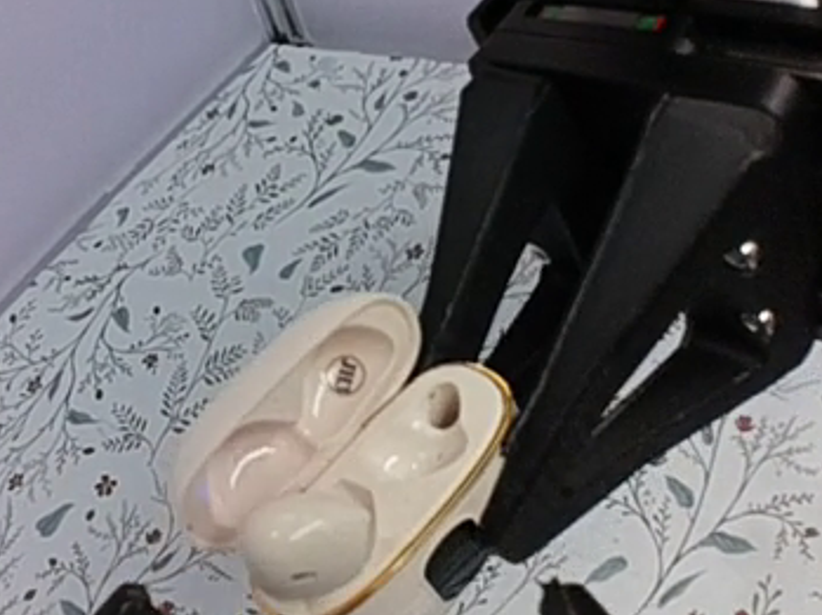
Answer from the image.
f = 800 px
Judging by eye, the cream earbud located at (305, 543) is 10.8 centimeters from the camera.
The real-world length of the lid located at (305, 397) comes to approximately 5.1 centimeters.
The physical width of the cream charging case located at (326, 472) comes out to 4.0 centimeters.
The camera sees the lid located at (305, 397) at a depth of 12.6 centimeters.
